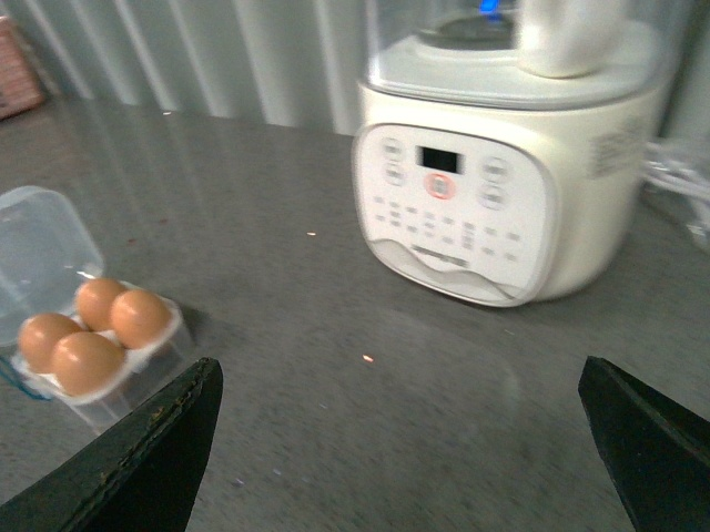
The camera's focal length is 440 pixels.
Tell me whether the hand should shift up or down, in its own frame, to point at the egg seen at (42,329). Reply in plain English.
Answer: The gripper should go down.
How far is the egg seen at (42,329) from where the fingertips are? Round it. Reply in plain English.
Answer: Approximately 32 centimeters.
